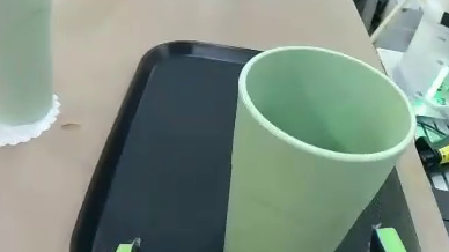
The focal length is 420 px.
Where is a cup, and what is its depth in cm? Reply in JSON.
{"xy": [310, 169], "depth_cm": 16.4}
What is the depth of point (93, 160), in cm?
33.8
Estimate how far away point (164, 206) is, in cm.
31.4
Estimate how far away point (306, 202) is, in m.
0.18
